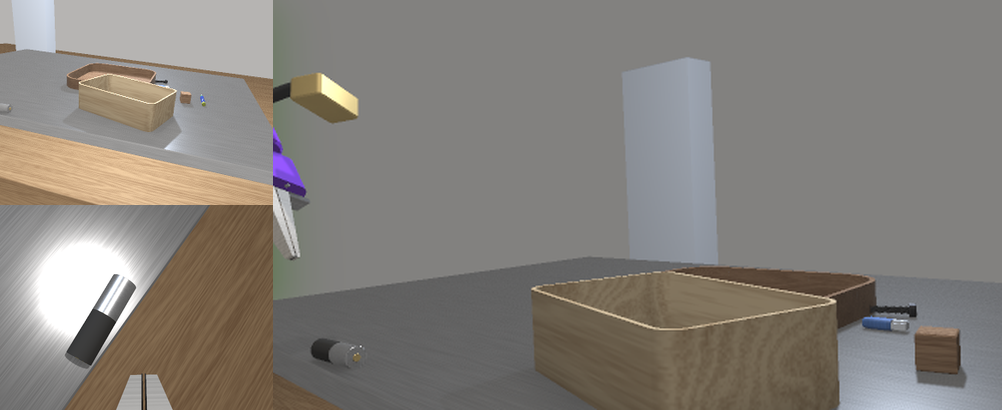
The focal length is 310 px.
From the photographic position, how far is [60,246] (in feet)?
0.818

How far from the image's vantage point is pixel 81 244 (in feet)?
0.831

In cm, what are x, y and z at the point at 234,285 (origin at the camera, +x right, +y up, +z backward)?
(36.2, 8.3, -113.2)

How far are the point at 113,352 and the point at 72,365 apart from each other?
0.766m

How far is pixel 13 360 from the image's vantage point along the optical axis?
0.760 ft

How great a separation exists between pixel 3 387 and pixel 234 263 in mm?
1048

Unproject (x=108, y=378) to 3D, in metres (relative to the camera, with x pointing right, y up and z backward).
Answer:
(-0.090, -0.226, -0.986)

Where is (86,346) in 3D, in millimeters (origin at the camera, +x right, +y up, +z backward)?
(-36, -28, -224)

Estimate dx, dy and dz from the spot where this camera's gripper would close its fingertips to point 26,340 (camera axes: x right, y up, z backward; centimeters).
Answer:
(-8.6, 1.0, -8.9)

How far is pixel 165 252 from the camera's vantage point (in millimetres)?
270

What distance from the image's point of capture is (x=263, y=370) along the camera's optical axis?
1120 millimetres

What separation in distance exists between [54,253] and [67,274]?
0.065ft

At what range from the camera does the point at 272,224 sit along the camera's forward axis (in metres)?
1.204

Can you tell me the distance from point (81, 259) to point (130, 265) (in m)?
0.040

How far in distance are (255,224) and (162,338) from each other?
0.587 metres

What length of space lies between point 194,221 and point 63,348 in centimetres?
15.9

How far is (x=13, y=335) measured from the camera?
23.3 cm

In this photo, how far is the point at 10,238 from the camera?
241mm

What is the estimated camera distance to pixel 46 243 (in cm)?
24.7
